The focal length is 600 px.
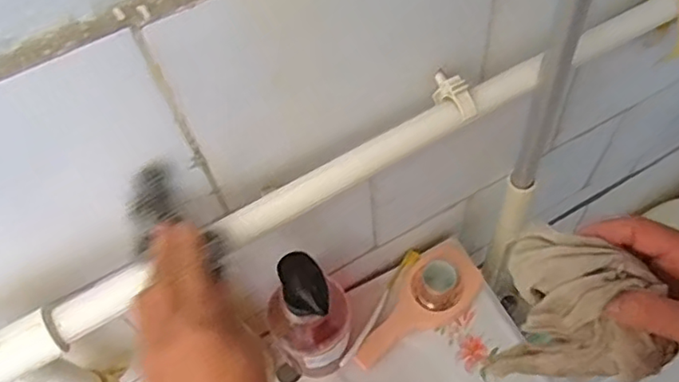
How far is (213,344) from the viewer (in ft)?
1.141

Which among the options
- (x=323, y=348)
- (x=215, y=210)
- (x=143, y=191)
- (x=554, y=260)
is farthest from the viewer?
(x=323, y=348)

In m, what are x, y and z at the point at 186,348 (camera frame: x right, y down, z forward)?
(-0.087, 0.089, 0.345)

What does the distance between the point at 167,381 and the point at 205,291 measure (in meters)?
0.057

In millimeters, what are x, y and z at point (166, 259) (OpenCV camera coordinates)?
(-110, 44, 388)

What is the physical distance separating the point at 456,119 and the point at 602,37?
0.674 ft

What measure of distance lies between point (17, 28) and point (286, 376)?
485 mm

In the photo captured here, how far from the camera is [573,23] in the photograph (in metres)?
0.421

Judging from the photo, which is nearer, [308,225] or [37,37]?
[37,37]

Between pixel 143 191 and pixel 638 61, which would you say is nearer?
pixel 143 191

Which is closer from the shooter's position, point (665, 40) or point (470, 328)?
point (665, 40)

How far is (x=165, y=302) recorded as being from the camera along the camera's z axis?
0.364m

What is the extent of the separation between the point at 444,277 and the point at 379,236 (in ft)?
0.306

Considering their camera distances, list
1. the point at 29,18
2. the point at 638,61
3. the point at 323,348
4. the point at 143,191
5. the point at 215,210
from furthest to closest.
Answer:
the point at 638,61 → the point at 323,348 → the point at 215,210 → the point at 143,191 → the point at 29,18

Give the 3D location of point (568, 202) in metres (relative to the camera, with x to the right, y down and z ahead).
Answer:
(0.374, 0.018, 0.970)

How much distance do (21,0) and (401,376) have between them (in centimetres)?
52.6

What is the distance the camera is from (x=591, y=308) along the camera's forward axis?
1.137 feet

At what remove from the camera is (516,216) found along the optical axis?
26.94 inches

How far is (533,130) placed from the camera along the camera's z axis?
54.1cm

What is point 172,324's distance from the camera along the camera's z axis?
0.354m

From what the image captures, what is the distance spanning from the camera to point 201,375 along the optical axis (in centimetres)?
34.1

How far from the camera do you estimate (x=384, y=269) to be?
0.726 metres

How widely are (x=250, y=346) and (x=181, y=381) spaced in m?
0.053
